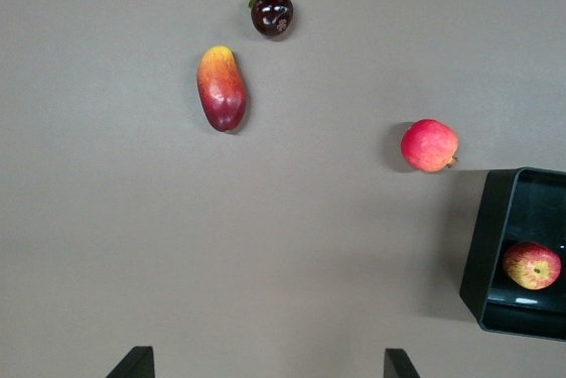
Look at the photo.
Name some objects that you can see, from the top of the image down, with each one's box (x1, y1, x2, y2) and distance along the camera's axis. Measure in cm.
1. red yellow mango: [196, 45, 247, 132]; 56.0 cm
2. red yellow apple: [401, 119, 458, 172]; 55.1 cm
3. red yellow apple: [503, 241, 562, 290]; 58.8 cm

